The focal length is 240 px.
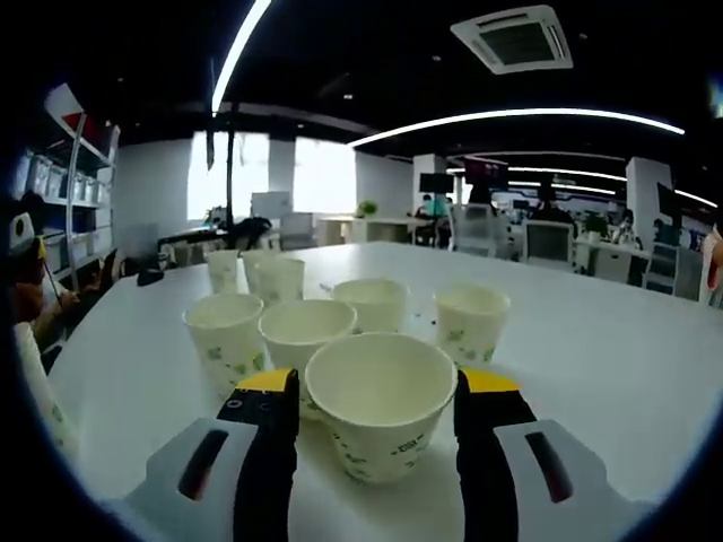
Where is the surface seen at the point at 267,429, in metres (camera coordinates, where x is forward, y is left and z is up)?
(0.061, 0.036, -0.057)

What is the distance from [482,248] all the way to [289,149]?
4657mm

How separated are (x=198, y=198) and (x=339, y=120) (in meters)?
3.21

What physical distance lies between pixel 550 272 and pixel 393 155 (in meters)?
6.50

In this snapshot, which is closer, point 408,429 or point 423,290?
point 408,429

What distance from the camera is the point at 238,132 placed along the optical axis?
150.70 inches

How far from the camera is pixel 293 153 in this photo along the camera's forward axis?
4777mm

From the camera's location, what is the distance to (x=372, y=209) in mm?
4547

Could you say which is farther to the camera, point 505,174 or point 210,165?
point 505,174

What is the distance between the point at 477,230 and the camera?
74.27 inches

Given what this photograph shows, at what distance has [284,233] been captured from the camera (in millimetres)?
2997

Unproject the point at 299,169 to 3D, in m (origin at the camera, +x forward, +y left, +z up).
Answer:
(4.986, 1.650, 2.134)

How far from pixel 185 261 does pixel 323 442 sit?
7.834ft

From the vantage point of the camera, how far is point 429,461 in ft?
0.38

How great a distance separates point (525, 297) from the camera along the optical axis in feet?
1.34

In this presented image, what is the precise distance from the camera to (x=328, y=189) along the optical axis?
5.48 m
